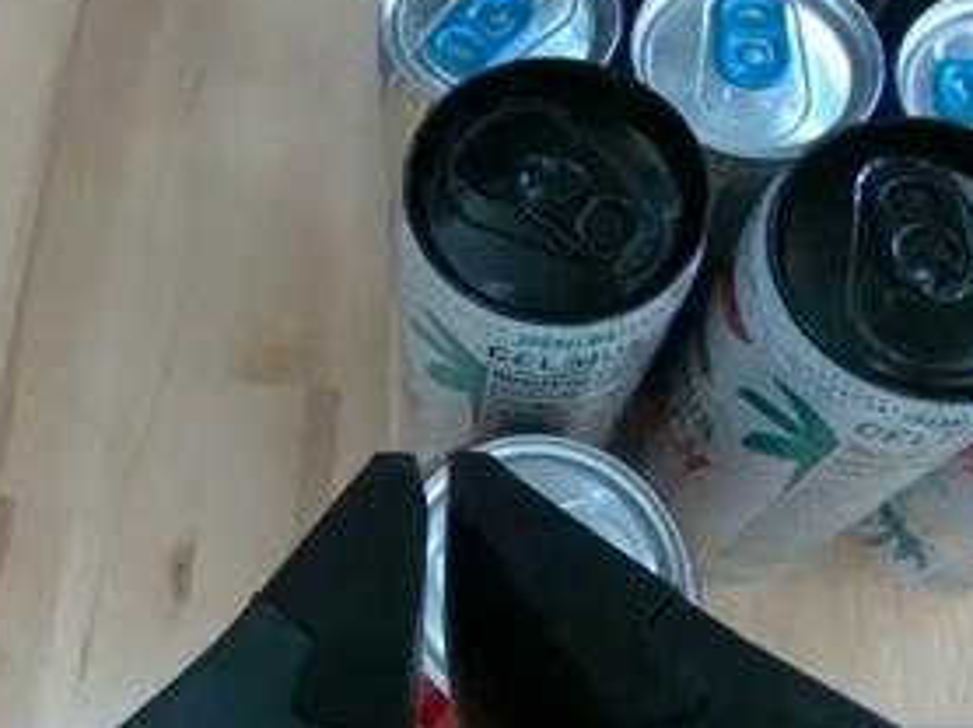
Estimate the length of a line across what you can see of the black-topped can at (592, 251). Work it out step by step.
Real span ≈ 5.4 cm
Endpoints: (396, 264), (700, 245)
Span in the image = √((700 − 396)² + (264 − 245)²) = 305 px
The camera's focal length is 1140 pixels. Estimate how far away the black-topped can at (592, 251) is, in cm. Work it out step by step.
Distance = focal length × real span ÷ span in the image = 1140 × 5.4 ÷ 305 = 20.2 cm
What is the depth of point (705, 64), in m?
0.237
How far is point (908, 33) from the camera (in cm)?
23.5
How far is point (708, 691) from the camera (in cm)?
6.2
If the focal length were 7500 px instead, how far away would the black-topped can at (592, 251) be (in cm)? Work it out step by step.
Distance = focal length × real span ÷ span in the image = 7500 × 5.4 ÷ 305 = 132.8 cm
